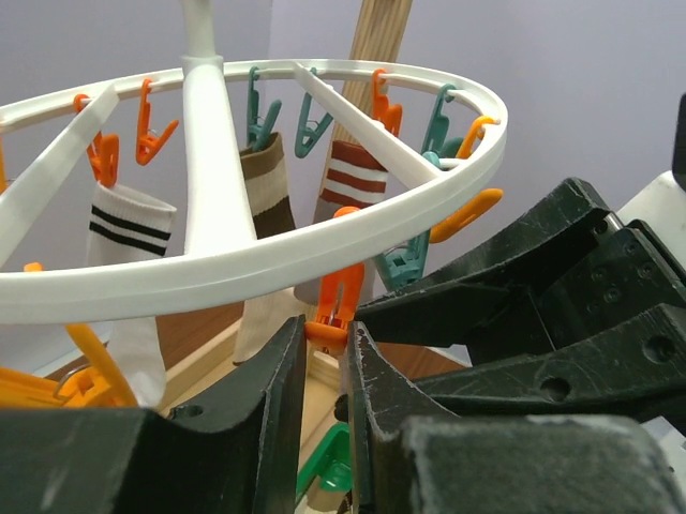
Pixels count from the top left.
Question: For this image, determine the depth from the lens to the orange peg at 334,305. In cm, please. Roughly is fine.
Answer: 15 cm

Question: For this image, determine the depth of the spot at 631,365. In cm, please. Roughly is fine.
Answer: 13 cm

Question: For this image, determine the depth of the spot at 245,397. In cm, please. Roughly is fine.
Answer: 8 cm

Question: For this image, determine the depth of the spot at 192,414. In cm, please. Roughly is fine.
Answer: 7 cm

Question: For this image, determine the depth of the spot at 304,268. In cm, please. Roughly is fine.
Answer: 12 cm

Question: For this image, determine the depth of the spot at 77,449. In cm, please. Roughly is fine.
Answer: 3 cm

